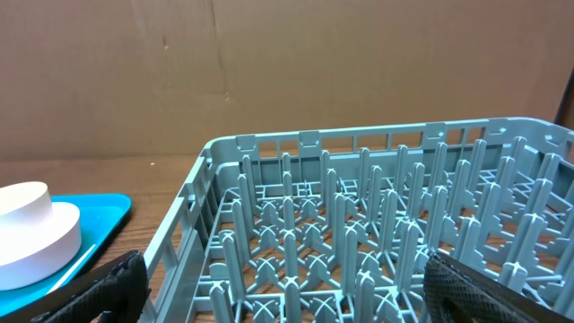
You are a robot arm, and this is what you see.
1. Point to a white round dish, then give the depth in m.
(32, 238), 0.321 m
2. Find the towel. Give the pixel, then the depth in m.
The camera can't see the towel from here.
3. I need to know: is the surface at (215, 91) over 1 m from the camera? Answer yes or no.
no
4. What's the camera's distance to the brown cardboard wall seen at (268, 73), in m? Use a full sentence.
The brown cardboard wall seen at (268, 73) sits 0.571 m from the camera.
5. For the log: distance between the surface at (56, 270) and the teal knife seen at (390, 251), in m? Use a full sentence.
This image doesn't seem to have a teal knife in it.
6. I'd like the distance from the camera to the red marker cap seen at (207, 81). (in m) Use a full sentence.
No red marker cap in view, so I can't say.
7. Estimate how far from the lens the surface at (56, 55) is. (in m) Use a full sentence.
The distance from the camera to the surface at (56, 55) is 0.563 m.
